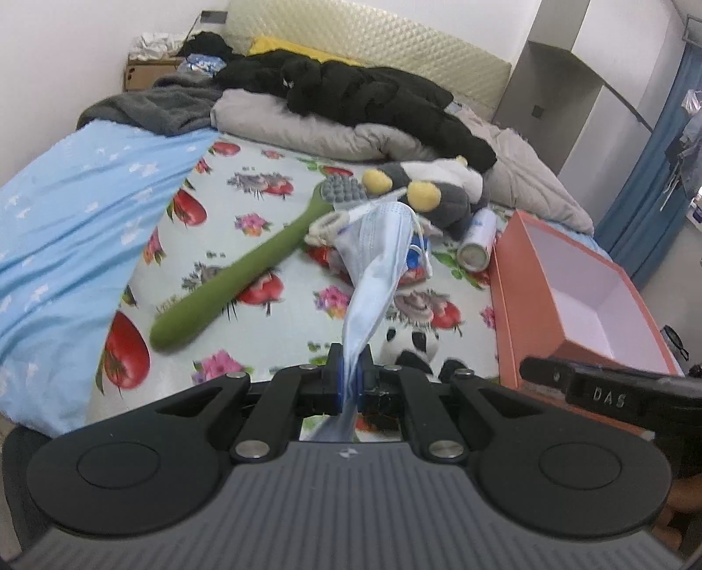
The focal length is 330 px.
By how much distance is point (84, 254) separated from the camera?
315 millimetres

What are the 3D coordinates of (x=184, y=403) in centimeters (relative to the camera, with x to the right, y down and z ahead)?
(-4.3, 3.3, 7.3)

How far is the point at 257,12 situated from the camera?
1.405 m

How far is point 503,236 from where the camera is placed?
0.554 m

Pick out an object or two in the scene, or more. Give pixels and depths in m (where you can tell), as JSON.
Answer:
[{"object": "pale blue face mask", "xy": [376, 258], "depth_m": 0.173}, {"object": "open orange box", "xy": [569, 303], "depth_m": 0.566}, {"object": "blue blanket", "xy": [74, 211], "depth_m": 0.368}, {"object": "fruit-print sheet", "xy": [271, 227]}, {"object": "white can", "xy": [477, 239], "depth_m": 0.537}, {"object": "long green plush brush", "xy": [246, 271], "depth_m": 0.369}]

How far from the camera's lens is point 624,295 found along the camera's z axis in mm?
491

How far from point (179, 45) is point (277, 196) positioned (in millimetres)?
1610

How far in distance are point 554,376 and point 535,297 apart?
0.241m

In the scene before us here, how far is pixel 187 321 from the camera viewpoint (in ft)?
0.960

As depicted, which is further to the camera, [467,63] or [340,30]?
[467,63]

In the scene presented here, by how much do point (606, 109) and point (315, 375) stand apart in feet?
7.850

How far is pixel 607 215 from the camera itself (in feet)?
6.477

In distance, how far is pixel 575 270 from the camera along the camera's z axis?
555mm

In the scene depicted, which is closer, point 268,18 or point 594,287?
point 594,287

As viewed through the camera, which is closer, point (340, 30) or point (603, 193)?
point (340, 30)

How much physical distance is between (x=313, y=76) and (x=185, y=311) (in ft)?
2.209

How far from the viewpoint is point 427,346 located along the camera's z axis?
316 millimetres

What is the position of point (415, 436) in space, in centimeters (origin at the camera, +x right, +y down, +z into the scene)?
(1.4, 3.4, 6.3)
